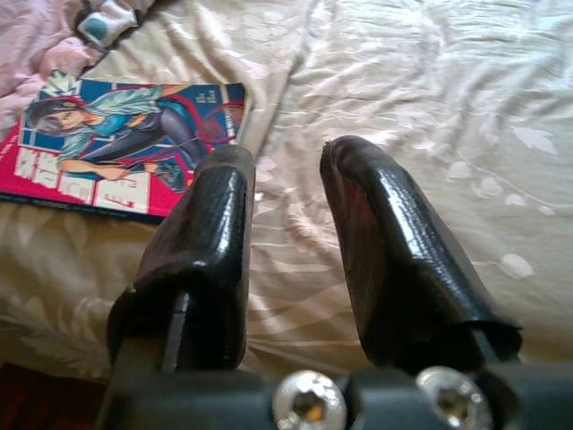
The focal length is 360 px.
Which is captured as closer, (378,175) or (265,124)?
(378,175)

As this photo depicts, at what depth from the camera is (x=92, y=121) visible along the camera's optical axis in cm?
35.1

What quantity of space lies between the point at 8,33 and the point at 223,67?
0.231 metres

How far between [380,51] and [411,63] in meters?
0.043

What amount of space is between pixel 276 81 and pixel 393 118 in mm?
136

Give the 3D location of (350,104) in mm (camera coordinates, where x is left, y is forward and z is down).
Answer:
(-70, 390, -117)

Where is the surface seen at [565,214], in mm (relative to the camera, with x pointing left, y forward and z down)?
(-237, 304, 2)

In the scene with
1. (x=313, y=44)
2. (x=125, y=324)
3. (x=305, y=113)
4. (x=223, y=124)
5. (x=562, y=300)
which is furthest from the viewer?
(x=313, y=44)

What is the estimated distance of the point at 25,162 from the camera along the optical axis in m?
0.321

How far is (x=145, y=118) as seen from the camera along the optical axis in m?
0.351

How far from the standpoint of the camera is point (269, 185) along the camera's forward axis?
1.069 feet

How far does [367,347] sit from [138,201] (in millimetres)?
256

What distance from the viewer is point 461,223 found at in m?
0.301

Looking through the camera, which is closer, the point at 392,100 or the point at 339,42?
the point at 392,100

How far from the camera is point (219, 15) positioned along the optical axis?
49.1 cm

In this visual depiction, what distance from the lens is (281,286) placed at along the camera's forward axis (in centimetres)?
28.4

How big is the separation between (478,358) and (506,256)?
0.842ft

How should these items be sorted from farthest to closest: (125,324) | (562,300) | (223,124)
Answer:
(223,124) → (562,300) → (125,324)

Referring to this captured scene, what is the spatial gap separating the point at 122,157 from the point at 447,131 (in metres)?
0.317

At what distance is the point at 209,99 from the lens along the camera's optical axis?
1.169 feet

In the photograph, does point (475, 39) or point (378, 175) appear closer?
point (378, 175)

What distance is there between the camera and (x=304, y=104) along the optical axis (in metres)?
0.392

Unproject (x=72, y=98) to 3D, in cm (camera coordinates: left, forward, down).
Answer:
(22.1, 36.9, -11.8)
